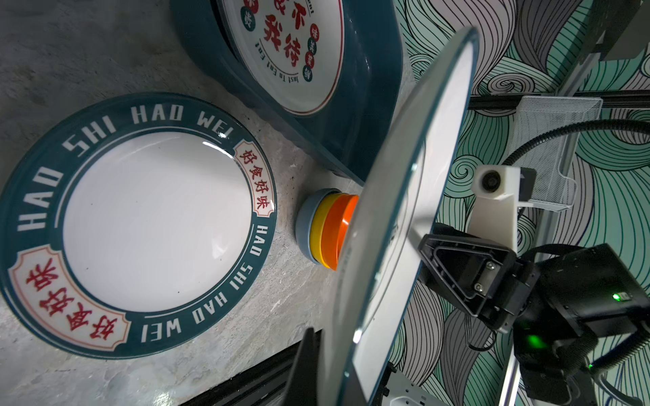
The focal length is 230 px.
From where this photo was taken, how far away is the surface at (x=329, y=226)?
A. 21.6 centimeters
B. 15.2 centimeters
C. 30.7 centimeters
C
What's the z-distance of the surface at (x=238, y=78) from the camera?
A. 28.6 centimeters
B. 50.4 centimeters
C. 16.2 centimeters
C
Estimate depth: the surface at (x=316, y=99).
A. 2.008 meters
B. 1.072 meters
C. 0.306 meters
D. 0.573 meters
C
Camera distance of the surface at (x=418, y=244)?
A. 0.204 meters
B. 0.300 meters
A
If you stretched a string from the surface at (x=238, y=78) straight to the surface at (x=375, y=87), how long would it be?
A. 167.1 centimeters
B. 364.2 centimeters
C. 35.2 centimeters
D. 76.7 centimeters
C
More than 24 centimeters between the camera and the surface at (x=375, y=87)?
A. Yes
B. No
A
